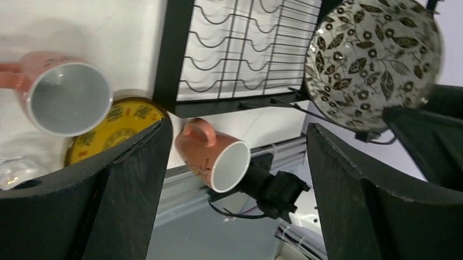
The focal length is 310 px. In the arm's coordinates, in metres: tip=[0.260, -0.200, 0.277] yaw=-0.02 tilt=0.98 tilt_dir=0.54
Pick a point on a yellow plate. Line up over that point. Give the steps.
Yellow plate: pixel (131, 115)
Spot straight below the gripper: (34, 37)
Gap right in the picture ≈ 0.084 m
Gap up in the picture ≈ -0.122 m
Picture right, in the arm's axes = (cos(yaw), sin(yaw)) = (cos(-0.02), sin(-0.02)) = (1.000, -0.020)
Picture up, in the arm's axes = (-sin(yaw), cos(yaw)) = (0.020, 1.000)
Move = gap right × picture right + gap up × picture up = 0.084 × (1.000, -0.020) + (-0.122) × (0.020, 1.000) = (0.082, -0.124) m
New position = tip + move = (0.260, -0.200) + (0.082, -0.124) = (0.342, -0.324) m
Length of the move = √(0.082² + (-0.124)²) = 0.149 m
Already lined up (within 0.02 m)? 0.149 ≥ 0.02, so no
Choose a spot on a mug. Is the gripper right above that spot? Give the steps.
Mug: pixel (217, 157)
Spot straight below the gripper: (34, 37)
Gap right in the picture ≈ 0.147 m
Gap up in the picture ≈ -0.179 m
Picture right, in the arm's axes = (cos(yaw), sin(yaw)) = (cos(-0.02), sin(-0.02)) = (1.000, -0.020)
Picture up, in the arm's axes = (-sin(yaw), cos(yaw)) = (0.020, 1.000)
Move = gap right × picture right + gap up × picture up = 0.147 × (1.000, -0.020) + (-0.179) × (0.020, 1.000) = (0.143, -0.182) m
New position = tip + move = (0.260, -0.200) + (0.143, -0.182) = (0.403, -0.382) m
Length of the move = √(0.143² + (-0.182)²) = 0.231 m
Lined up (within 0.02 m)? 0.231 ≥ 0.02, so no
